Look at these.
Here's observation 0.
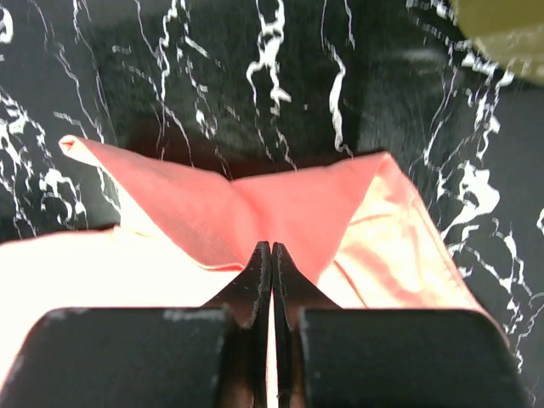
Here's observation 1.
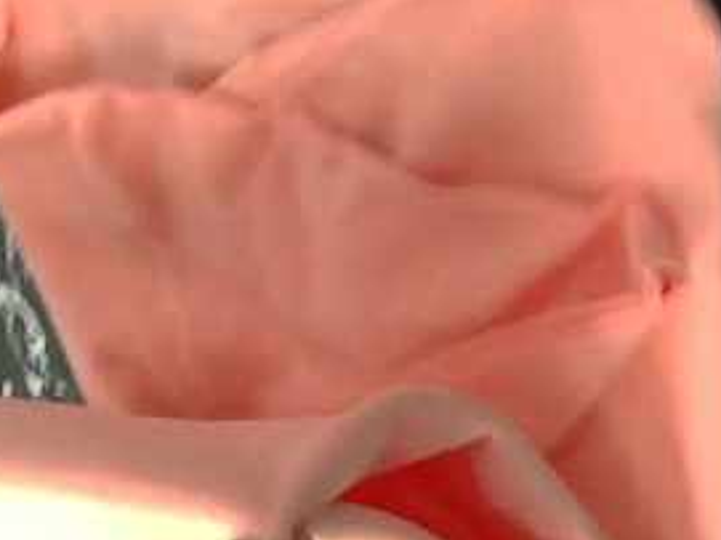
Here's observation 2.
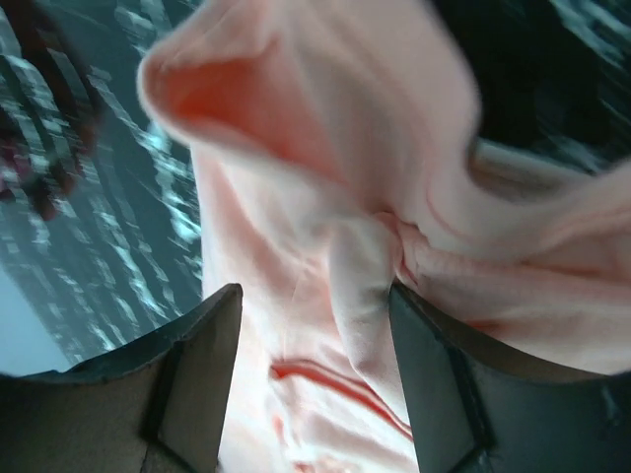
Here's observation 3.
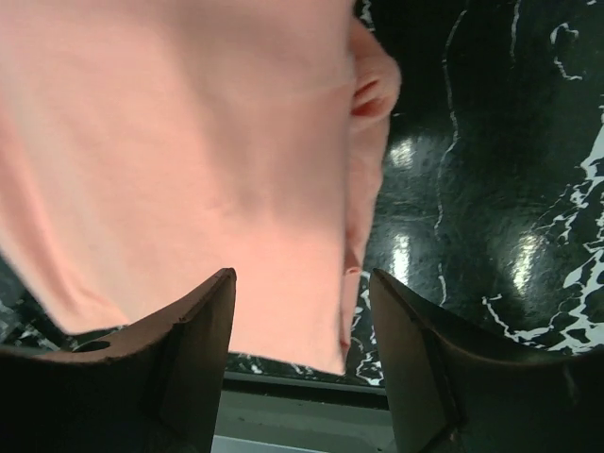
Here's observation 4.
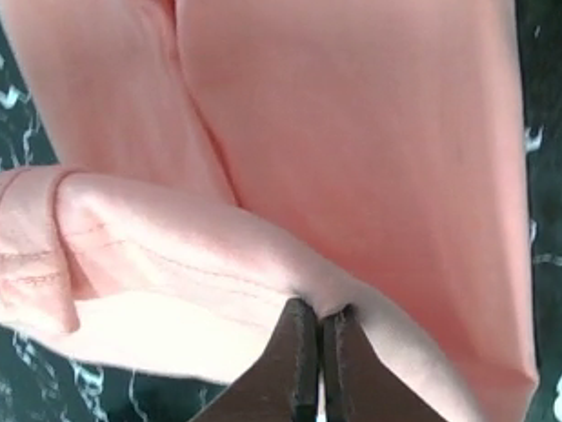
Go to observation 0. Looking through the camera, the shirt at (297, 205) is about 231 mm away.
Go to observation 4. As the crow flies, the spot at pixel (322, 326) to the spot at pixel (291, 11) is 153 mm.
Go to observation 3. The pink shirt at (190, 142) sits 158 mm from the camera.
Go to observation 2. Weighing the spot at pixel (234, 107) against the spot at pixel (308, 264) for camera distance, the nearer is the spot at pixel (234, 107).
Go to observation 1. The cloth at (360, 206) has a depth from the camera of 261 mm.
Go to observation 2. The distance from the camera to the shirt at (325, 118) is 120 mm.
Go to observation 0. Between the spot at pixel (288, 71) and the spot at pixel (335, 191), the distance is 83 mm.
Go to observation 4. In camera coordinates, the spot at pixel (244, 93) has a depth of 267 mm.
